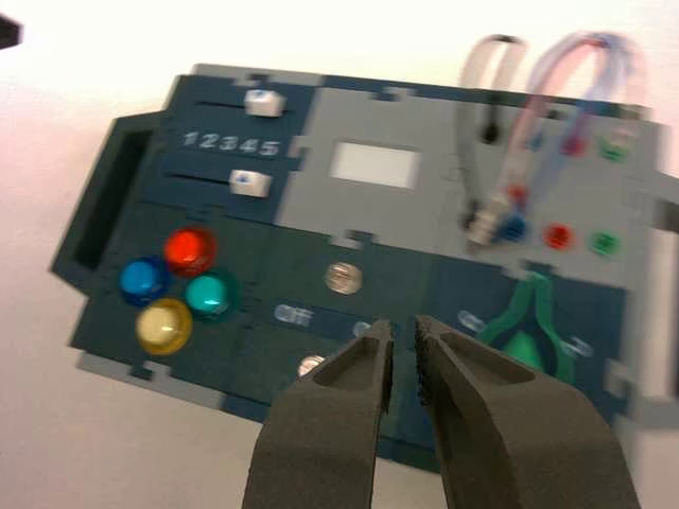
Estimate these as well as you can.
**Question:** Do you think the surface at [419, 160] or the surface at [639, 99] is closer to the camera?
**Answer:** The surface at [419, 160] is the nearer one.

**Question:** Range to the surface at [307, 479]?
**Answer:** About 7 cm from the camera.

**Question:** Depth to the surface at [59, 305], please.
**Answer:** Roughly 41 cm.

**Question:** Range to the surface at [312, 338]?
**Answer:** About 25 cm.

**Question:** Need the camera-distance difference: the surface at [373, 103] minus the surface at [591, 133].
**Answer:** The surface at [373, 103] sits 4 cm further back.

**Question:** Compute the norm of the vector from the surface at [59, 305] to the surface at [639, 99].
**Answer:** Best guess: 50 cm.

